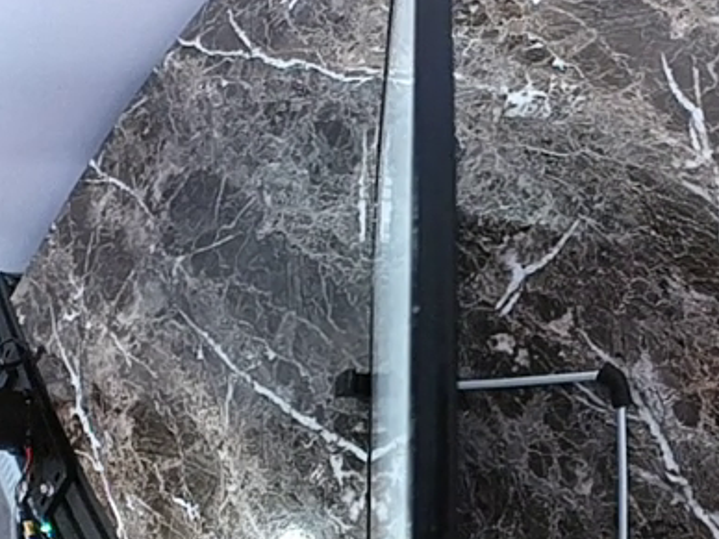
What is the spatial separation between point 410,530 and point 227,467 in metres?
0.39

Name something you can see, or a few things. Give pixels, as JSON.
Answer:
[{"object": "wire stand", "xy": [623, 510]}]

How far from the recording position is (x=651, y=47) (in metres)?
0.35

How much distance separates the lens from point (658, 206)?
0.33m

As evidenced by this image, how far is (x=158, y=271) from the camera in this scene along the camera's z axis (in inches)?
20.90

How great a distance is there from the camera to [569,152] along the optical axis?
365 mm

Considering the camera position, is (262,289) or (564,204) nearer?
(564,204)

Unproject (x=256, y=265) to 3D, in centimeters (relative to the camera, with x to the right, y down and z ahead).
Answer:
(-7.7, -0.3, 47.0)

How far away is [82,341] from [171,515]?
0.21 meters

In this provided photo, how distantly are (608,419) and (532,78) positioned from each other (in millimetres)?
222

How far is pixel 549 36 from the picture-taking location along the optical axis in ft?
1.30

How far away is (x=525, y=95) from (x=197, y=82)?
334 mm

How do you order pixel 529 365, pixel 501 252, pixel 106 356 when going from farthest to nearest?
pixel 106 356 → pixel 501 252 → pixel 529 365

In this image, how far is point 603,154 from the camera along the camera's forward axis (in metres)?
0.35

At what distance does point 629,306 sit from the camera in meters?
0.32

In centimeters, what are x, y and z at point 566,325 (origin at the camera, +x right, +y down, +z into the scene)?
(11.4, 3.0, 33.6)

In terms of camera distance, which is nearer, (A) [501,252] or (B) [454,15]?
(A) [501,252]

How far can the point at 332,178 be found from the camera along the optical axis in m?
0.46
